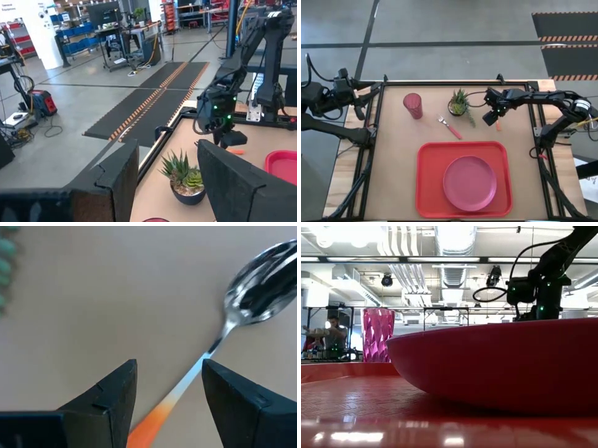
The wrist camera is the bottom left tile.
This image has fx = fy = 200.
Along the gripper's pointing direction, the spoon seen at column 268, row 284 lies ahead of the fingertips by 3cm.
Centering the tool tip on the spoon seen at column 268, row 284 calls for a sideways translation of 6cm to the right.
